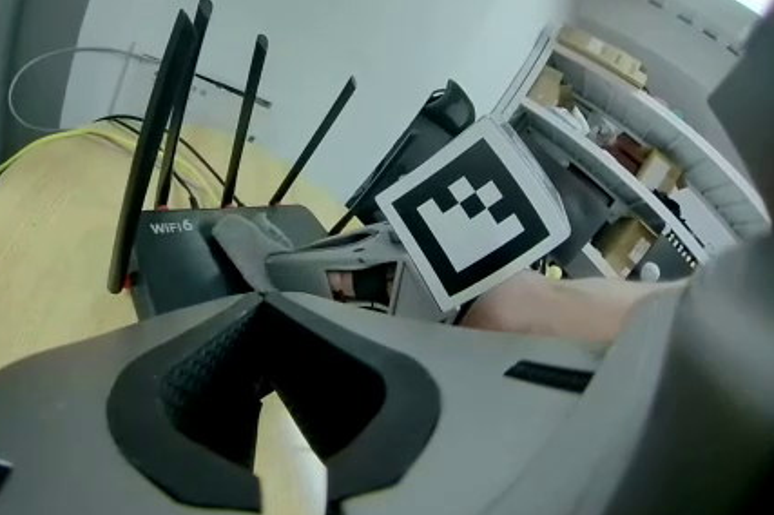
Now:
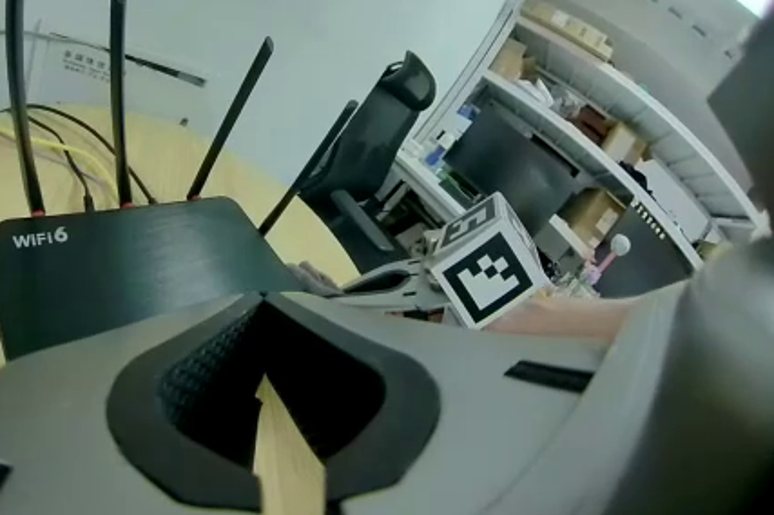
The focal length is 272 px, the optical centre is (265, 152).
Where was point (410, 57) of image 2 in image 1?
[452, 85]
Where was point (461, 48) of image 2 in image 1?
[499, 77]
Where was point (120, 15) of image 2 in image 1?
[262, 59]
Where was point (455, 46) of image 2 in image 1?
[494, 76]
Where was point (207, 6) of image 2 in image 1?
[279, 39]
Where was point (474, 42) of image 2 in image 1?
[511, 71]
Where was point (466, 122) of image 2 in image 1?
hidden
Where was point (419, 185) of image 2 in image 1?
hidden
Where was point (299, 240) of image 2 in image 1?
hidden
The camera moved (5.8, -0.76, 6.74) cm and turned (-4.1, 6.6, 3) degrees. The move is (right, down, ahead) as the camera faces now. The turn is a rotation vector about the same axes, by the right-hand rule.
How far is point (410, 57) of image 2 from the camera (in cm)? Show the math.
Match in image 1: (452, 85)
Lens distortion: too large to triangulate
Depth ≈ 87.7 cm
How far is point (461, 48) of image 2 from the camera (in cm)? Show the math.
Match in image 1: (499, 77)
Lens distortion: too large to triangulate
Depth ≈ 131.1 cm
